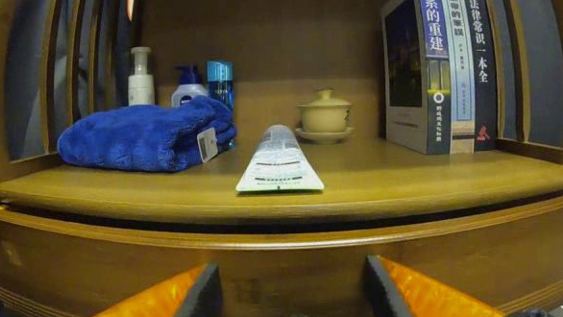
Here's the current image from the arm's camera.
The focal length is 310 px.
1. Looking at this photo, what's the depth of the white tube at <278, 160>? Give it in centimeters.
Its depth is about 25.5 cm.
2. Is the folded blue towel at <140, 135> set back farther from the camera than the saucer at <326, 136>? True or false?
False
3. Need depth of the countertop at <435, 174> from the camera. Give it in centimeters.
Looks like 24.3 cm.
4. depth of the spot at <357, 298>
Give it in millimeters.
About 154 mm.
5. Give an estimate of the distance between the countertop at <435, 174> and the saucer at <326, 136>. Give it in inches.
The distance is about 8.8 in.
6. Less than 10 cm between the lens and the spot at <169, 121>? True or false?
False
